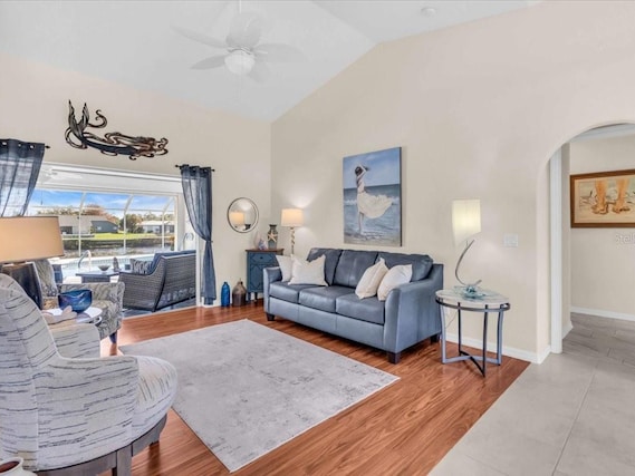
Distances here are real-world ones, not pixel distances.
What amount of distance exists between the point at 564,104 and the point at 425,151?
4.43 feet

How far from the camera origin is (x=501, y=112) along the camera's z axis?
3.51 metres

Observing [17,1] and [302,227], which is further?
[302,227]

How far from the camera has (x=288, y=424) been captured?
2.28 meters

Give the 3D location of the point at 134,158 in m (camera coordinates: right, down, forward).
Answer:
(-2.43, -1.05, 4.60)

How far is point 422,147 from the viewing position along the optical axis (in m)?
4.13

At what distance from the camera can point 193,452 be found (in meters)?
2.01

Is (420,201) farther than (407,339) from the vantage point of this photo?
Yes

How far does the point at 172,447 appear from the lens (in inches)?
80.8

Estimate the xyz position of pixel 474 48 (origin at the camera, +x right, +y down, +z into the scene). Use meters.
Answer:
(1.63, -1.97, 3.65)

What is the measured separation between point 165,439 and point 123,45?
12.9ft

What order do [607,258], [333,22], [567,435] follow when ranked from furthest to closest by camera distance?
[607,258]
[333,22]
[567,435]

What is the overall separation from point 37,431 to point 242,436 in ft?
3.53

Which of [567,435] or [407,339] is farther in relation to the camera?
[407,339]

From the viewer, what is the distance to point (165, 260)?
5.22 meters

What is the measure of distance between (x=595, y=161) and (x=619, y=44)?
8.50 ft

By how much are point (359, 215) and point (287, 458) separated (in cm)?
328

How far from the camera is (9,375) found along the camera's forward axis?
1394 millimetres

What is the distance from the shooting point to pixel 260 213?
6.04 meters

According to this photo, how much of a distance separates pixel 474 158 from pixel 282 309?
283cm

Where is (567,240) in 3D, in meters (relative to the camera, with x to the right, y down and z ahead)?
(2.94, 0.03, 4.16)

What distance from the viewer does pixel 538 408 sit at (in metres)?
2.51

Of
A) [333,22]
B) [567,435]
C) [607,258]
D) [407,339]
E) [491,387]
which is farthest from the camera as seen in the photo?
[607,258]
